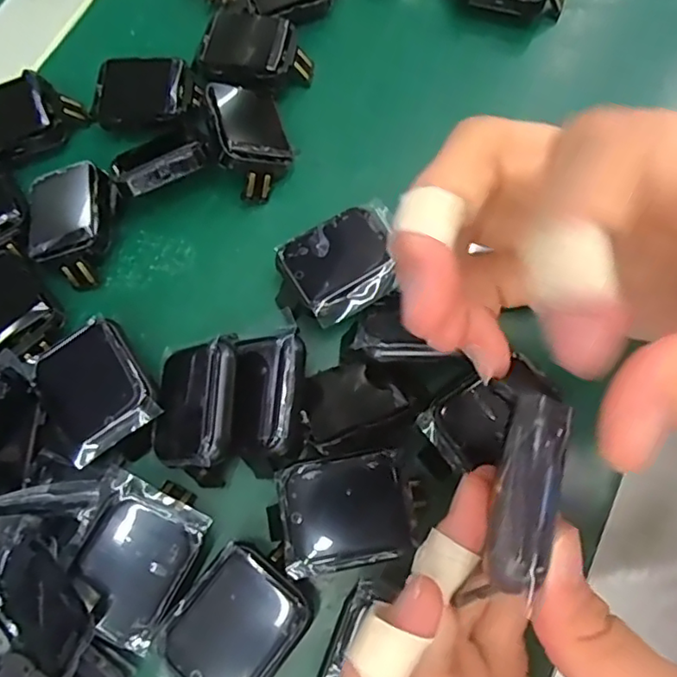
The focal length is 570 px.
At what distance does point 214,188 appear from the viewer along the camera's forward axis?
0.242 metres

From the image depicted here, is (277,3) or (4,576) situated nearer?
(4,576)

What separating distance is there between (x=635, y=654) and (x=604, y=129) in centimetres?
11.6

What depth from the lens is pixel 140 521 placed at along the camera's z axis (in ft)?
0.608

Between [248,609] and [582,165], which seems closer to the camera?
[582,165]

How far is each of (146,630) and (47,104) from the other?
0.211 meters

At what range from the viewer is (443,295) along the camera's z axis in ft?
0.400

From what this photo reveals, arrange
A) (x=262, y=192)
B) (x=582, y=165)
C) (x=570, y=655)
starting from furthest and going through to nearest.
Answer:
(x=262, y=192) > (x=570, y=655) > (x=582, y=165)

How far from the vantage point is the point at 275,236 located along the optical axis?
0.236 m

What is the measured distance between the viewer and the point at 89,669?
183 millimetres

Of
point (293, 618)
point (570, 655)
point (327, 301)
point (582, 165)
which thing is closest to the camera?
point (582, 165)

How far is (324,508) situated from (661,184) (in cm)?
13.2

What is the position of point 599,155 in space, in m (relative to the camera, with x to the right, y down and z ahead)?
(0.047, -0.033, 0.102)

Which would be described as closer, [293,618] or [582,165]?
[582,165]

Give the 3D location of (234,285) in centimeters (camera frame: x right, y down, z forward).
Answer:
(-4.2, -2.2, 23.1)

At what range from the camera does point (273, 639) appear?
0.175 m

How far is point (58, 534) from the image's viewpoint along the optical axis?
7.52 inches

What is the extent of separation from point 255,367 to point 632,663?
0.142 metres

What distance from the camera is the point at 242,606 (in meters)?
0.177

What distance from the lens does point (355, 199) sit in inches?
9.43

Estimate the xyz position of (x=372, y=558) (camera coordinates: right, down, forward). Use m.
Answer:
(0.011, 0.070, 0.182)

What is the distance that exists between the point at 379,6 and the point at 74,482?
248mm
